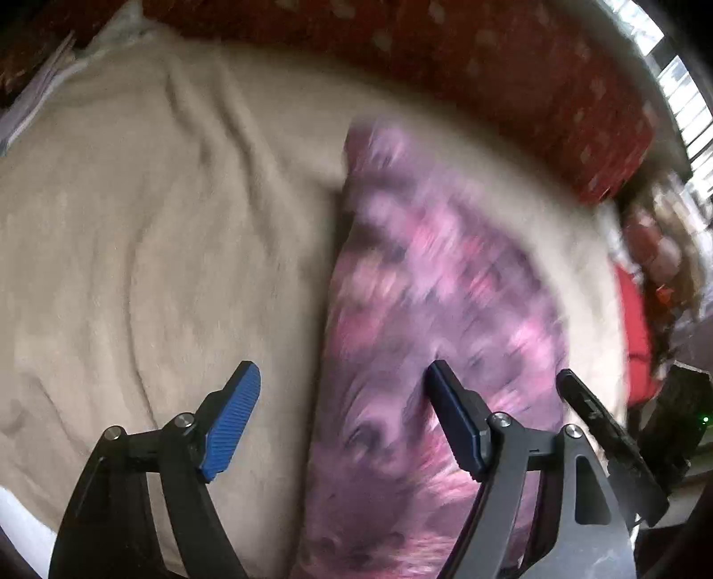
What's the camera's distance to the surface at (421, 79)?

About 11.3 inches.

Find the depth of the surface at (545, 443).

About 2.4 inches.

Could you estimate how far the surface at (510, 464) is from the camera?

About 2.1 inches.

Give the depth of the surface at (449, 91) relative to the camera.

About 11.5 inches.

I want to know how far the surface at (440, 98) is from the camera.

About 12.1 inches.

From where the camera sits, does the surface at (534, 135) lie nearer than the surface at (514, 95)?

No.

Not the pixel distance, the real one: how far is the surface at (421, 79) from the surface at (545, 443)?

About 16.0 inches.

